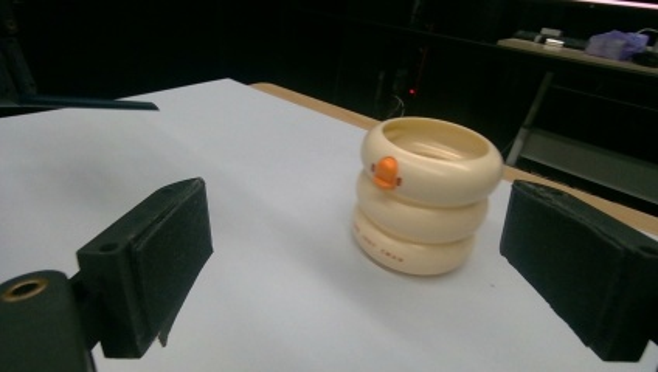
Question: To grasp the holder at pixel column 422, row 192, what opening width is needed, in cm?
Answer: 9.5 cm

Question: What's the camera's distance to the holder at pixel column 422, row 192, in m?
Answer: 0.218 m

